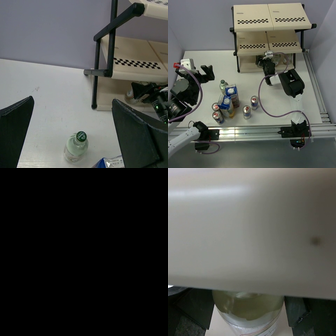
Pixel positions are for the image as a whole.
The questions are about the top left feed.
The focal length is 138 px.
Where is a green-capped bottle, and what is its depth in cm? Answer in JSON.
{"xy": [76, 147], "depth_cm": 36.7}
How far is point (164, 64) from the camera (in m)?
0.54
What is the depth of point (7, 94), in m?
0.58
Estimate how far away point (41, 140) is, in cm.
48.7
